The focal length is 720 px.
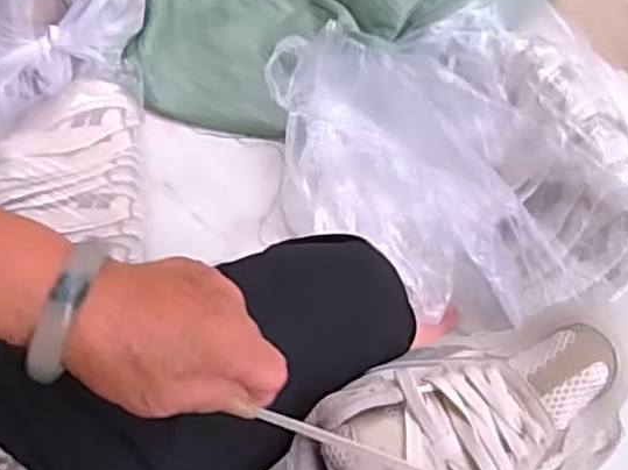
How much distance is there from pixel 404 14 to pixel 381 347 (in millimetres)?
692

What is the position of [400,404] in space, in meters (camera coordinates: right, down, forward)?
(0.046, 0.091, 0.385)

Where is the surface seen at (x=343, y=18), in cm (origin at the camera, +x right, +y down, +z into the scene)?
(4.1, -30.9, 102.3)

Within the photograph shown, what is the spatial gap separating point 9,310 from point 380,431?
0.20m

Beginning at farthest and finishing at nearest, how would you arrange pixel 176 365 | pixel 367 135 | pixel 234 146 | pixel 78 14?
pixel 234 146 > pixel 78 14 > pixel 367 135 > pixel 176 365

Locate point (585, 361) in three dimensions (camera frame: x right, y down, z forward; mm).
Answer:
(146, 68, 387)

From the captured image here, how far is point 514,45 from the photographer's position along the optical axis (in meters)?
0.87

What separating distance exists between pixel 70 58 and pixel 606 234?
0.67m

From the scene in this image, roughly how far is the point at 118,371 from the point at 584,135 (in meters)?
0.64

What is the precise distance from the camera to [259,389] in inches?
13.28

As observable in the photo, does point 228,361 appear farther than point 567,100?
No

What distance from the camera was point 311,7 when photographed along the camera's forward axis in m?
1.06

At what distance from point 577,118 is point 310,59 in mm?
325

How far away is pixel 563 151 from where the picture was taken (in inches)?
31.16

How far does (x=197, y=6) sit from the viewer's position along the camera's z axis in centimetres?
111.5

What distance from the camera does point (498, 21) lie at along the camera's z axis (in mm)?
899

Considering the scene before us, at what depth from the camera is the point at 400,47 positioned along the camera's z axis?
906 mm

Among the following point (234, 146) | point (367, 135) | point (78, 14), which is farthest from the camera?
point (234, 146)

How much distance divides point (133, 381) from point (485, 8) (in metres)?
0.75

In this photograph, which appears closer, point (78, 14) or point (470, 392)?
point (470, 392)

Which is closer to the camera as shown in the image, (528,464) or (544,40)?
(528,464)

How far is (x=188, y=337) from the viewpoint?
0.992 feet

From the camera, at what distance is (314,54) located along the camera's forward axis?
2.952 feet
